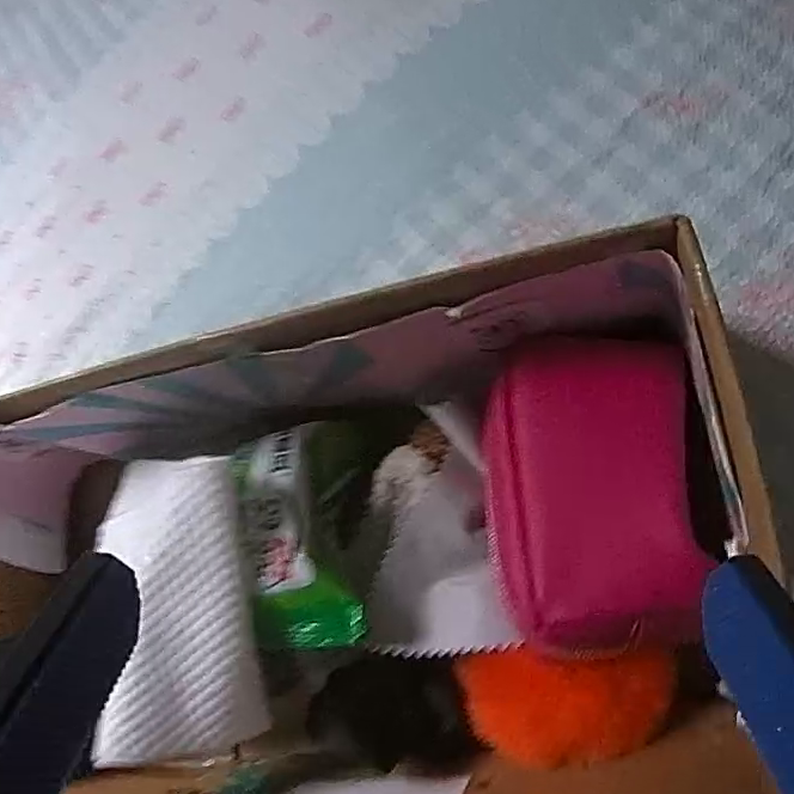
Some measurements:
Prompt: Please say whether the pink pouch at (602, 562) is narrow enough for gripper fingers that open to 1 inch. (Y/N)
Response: N

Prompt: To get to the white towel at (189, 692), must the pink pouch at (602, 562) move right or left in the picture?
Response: left

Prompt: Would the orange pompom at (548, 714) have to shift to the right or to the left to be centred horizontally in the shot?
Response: left

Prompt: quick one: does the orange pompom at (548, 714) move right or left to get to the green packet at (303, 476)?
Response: left

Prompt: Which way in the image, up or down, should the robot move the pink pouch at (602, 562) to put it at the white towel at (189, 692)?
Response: down

